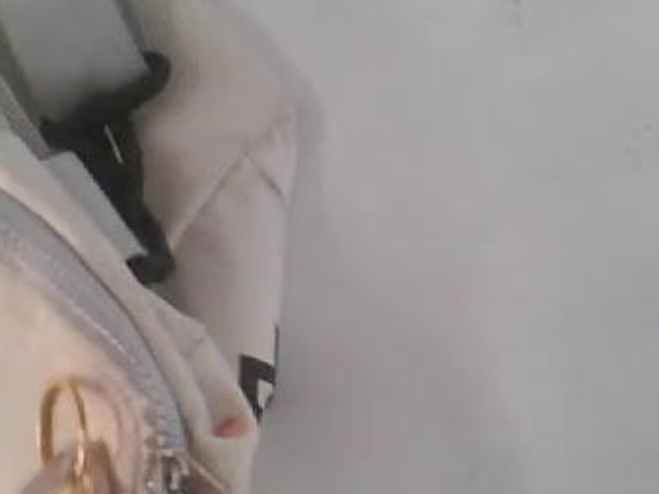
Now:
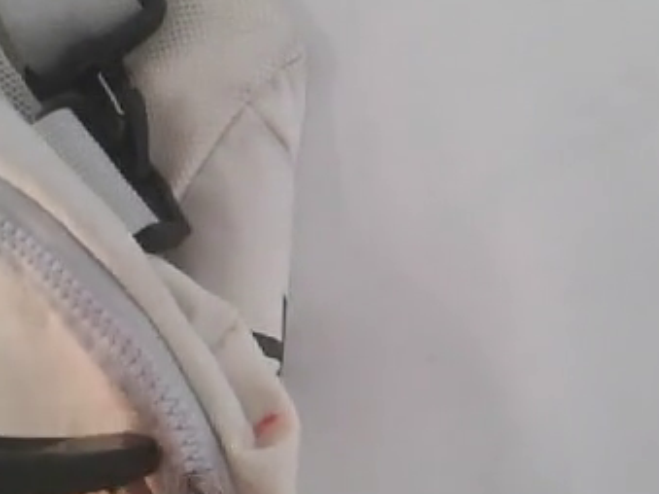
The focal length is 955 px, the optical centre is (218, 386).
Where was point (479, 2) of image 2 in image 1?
[451, 72]
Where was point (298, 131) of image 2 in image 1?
[289, 181]
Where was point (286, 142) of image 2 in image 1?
[279, 191]
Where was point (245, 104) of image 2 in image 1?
[242, 155]
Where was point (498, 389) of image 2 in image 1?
[468, 414]
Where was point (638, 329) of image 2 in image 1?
[592, 361]
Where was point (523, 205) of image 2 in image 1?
[490, 249]
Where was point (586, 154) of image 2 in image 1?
[545, 206]
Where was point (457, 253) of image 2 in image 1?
[432, 292]
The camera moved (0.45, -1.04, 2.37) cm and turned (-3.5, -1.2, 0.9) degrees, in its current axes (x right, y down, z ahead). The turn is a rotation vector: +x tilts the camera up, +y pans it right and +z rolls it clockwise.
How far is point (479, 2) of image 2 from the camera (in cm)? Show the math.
Match in image 1: (451, 72)
Lens distortion: small
Without the rotation = (451, 72) rotated by (3.5, 1.2, -0.9) degrees = (472, 0)
Shift in x = 472 - 479 = -7 px, too small to triangulate
Depth by eye: about 25.0 cm
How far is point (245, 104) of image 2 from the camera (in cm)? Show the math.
Match in image 1: (242, 155)
Lens distortion: small
Without the rotation = (242, 155) rotated by (3.5, 1.2, -0.9) degrees = (258, 92)
Shift in x = 258 - 245 = 13 px
Pixels from centre = 258 - 218 = 40 px
Depth = (focal length * move right - pixels from centre * move ahead) / shift = (955 * 0.45 - 40 * 2.37) / 13 = (429.75 - 94.8) / 13 = 334.95 / 13 = 25.8 cm
